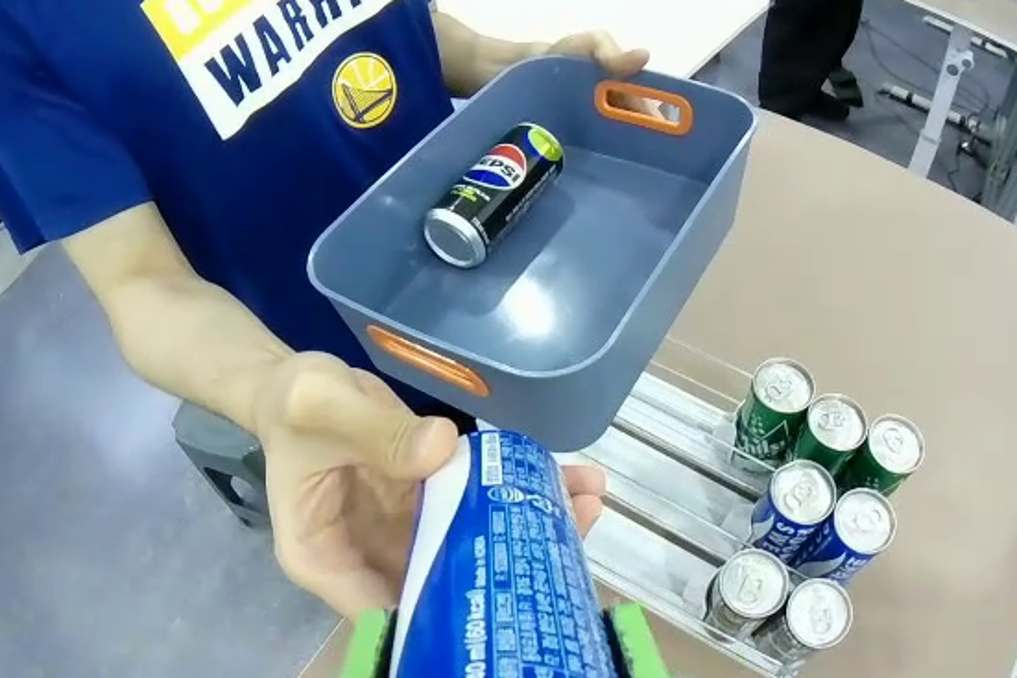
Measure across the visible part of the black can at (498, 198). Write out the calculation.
Actual size ≈ 4.9 cm
Edge pixels: (468, 169), (518, 217)
Size in the image = sqrt((518 - 468)^2 + (217 - 169)^2) = 69 px
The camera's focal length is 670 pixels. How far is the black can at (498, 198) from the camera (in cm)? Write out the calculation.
Depth = focal length * actual size / size in the image = 670 * 4.9 / 69 = 47.6 cm
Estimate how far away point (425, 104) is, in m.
0.54
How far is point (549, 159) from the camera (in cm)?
46.2
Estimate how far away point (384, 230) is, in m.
0.42
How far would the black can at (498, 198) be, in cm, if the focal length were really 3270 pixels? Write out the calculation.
Depth = focal length * actual size / size in the image = 3270 * 4.9 / 69 = 232.2 cm
